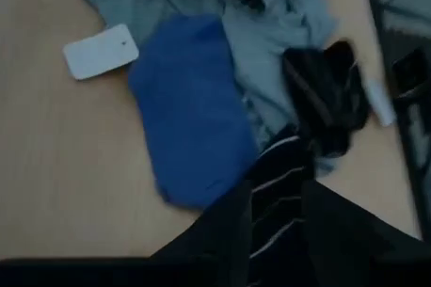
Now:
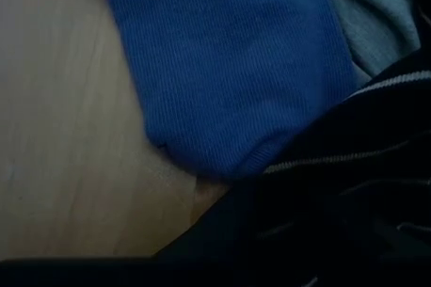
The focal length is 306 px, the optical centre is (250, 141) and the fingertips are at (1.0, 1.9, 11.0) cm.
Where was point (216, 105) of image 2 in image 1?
[192, 168]
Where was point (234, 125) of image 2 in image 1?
[201, 177]
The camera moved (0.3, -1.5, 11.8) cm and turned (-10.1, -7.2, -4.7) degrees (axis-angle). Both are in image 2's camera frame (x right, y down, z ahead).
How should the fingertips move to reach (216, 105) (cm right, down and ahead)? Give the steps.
In image 1: (192, 168)
Lens distortion: too large to triangulate
Estimated depth ≈ 10.6 cm
Right of the camera = (x − centre x) × depth / focal length = (216 − 250) × 10.6 / 306 = -1.2 cm
Down from the camera = (y − centre y) × depth / focal length = (105 − 141) × 10.6 / 306 = -1.2 cm
Offset = (right, down, depth) − fingertips = (-1.2, -1.2, 10.6) − (1.0, 1.9, 11.0) = (-2.2, -3.1, -0.4) cm
Between the fingers? no
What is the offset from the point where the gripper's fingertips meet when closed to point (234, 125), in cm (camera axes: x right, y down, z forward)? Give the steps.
In image 1: (201, 177)
Lens distortion: small
With the camera's turn undone = (201, 177) rotated by (10.1, 7.2, 4.7) degrees = (240, 120)
Disparity in x = 240 − 234 = 6 px, too small to triangulate
Estimated depth ≈ 10.5 cm
Right of the camera = (x − centre x) × depth / focal length = (234 − 250) × 10.5 / 306 = -0.5 cm
Down from the camera = (y − centre y) × depth / focal length = (125 − 141) × 10.5 / 306 = -0.5 cm
Offset = (right, down, depth) − fingertips = (-0.5, -0.5, 10.5) − (1.0, 1.9, 11.0) = (-1.5, -2.4, -0.5) cm
Between the fingers? no
